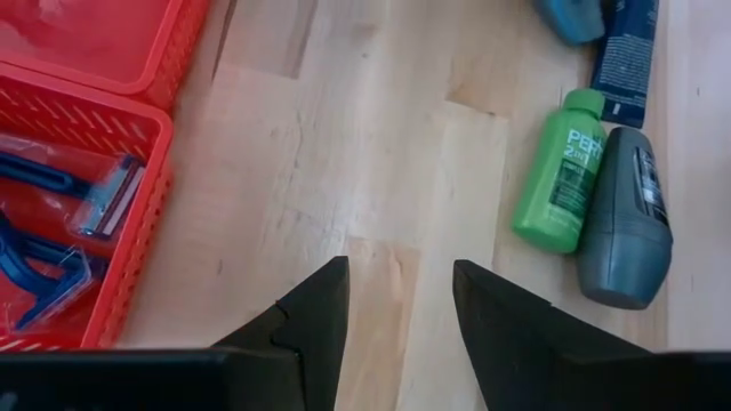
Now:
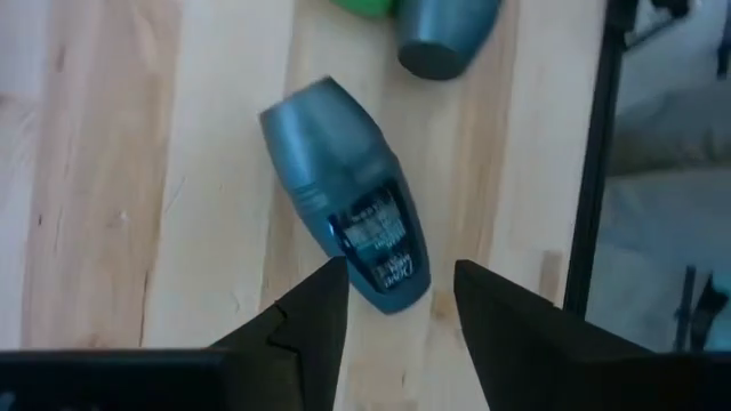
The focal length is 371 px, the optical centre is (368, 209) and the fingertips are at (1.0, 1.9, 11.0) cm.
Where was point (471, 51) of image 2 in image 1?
[651, 297]
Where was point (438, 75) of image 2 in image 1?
[614, 306]
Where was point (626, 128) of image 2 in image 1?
out of view
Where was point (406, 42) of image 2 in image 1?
[591, 286]
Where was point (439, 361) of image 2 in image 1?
out of view
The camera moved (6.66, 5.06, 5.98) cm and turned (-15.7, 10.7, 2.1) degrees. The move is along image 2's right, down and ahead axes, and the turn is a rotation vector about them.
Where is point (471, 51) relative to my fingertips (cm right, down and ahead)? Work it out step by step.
Match in image 1: (651, 297)
Lens distortion: small
Corrected for the turn = (651, 297) rotated by (15.7, -10.7, -2.1) degrees = (550, 182)
Shift in y = 182 - 51 = 131 px
Pixels from centre = 182 - 209 = -27 px
Depth = (focal length * move down - pixels from centre * move ahead) / shift = (371 * 5.06 - (-27) * 5.98) / 131 = (1877.26 - (-161.46)) / 131 = 2038.72 / 131 = 15.6 cm
Right of the camera = (x - centre x) * depth / focal length = (471 - 368) * 15.6 / 371 = 4.3 cm
Down from the camera = (y - centre y) * depth / focal length = (51 - 209) * 15.6 / 371 = -6.6 cm
From the fingertips = (right, down, depth) - fingertips = (4.3, -6.6, 15.6) - (1.0, 1.9, 11.0) = (3.3, -8.5, 4.6) cm
Would the fingertips close on that exact spot? no
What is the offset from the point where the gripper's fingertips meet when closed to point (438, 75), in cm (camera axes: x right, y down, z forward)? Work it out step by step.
Match in image 1: (614, 306)
Lens distortion: small
Corrected for the turn = (614, 306) rotated by (15.7, -10.7, -2.1) degrees = (520, 191)
Shift in y = 191 - 75 = 116 px
Pixels from centre = 191 - 209 = -18 px
Depth = (focal length * move down - pixels from centre * move ahead) / shift = (371 * 5.06 - (-18) * 5.98) / 116 = (1877.26 - (-107.64)) / 116 = 1984.9 / 116 = 17.1 cm
Right of the camera = (x - centre x) * depth / focal length = (438 - 368) * 17.1 / 371 = 3.2 cm
Down from the camera = (y - centre y) * depth / focal length = (75 - 209) * 17.1 / 371 = -6.2 cm
From the fingertips = (right, down, depth) - fingertips = (3.2, -6.2, 17.1) - (1.0, 1.9, 11.0) = (2.2, -8.1, 6.1) cm
Would the fingertips close on that exact spot? no
